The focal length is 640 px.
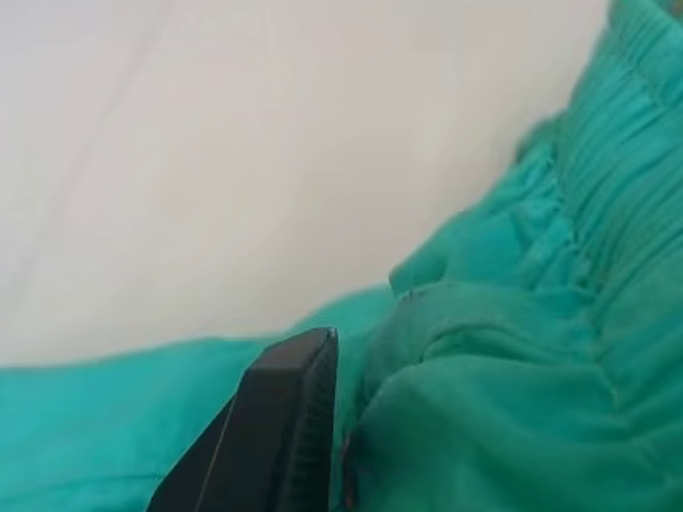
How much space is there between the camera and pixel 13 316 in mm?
216

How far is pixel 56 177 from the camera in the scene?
0.859 ft

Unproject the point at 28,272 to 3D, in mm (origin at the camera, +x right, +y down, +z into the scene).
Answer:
(-107, 6, 232)

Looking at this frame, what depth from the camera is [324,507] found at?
7.6cm

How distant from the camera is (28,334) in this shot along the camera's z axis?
0.680 ft

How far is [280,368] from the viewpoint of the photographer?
0.260 feet

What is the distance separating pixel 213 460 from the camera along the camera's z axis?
0.069 metres

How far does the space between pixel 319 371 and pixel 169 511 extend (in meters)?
0.024

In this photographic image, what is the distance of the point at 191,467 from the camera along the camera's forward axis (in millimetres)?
69

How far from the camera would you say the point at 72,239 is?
0.240m

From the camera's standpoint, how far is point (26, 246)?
241 millimetres

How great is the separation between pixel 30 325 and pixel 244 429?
0.164 meters

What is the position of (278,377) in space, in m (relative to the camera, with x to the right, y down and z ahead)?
(-0.007, 0.015, 0.077)

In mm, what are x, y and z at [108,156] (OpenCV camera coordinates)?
(-91, -39, 265)
